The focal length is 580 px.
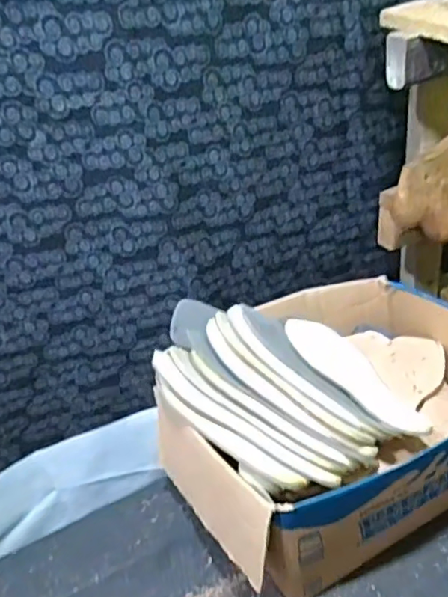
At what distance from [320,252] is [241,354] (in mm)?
363

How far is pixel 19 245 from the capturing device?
751 mm

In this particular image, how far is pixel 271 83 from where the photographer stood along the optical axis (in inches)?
32.02

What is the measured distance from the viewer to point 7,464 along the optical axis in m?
0.855

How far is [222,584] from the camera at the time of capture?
2.073 ft

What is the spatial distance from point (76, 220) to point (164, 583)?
0.451m

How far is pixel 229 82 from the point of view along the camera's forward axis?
78.5cm

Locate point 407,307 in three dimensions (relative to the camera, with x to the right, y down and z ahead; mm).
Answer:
(247, 17, 764)

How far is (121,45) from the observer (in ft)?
2.333

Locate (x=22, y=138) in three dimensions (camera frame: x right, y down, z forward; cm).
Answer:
(-20.8, -15.5, 71.0)

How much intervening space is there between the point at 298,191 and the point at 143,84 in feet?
0.860

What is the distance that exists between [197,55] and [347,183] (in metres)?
0.291

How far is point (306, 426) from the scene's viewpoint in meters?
0.564

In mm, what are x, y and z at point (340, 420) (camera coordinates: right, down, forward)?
(121, 127, 571)

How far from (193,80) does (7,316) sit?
1.184ft

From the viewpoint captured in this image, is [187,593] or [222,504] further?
[187,593]

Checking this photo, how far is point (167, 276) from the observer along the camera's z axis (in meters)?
0.835

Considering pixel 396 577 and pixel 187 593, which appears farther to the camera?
pixel 187 593

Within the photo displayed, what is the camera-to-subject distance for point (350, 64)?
0.851 metres

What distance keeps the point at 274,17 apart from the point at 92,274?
1.233ft
